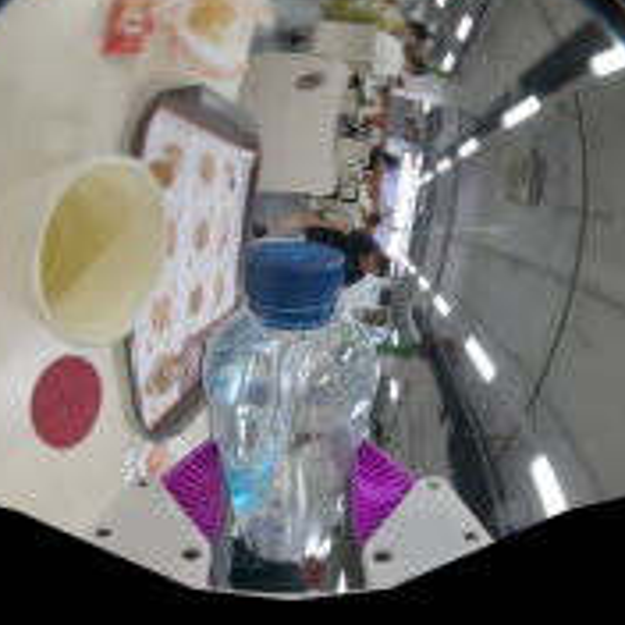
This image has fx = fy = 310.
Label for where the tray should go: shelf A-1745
Question: how far away is the pale yellow cup @ (94, 243) from the camera in this shot
Use meters. Answer in a sentence.
Answer: Seen from the camera, the pale yellow cup @ (94, 243) lies at a depth of 0.157 metres.

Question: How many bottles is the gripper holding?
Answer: The gripper is holding one bottle.

Question: Nearer to camera: the point at (261, 410), or the point at (204, 175)? Answer in a sentence.
Answer: The nearer to the camera, of the point at (261, 410) and the point at (204, 175), is the point at (261, 410).

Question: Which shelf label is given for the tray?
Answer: Shelf A-1745

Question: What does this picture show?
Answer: A gripper with purple fingers holds a clear bottle with a blue cap beside a table with a cup, a red disc and a tray, in a large indoor space with other tables and people.

Question: how much further back is the point at (55, 466) compared to the point at (424, 545)
Use meters. Answer in a sentence.
Answer: The point at (55, 466) is more remote from the camera than the point at (424, 545) by 0.111 metres.

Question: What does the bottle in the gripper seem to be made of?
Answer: Clear plastic

Question: How far into the scene is the printed paper liner @ (193, 225), counting from the camera in meters? Answer in a sentence.
Answer: Relative to the camera, the printed paper liner @ (193, 225) sits at a depth of 0.348 metres.

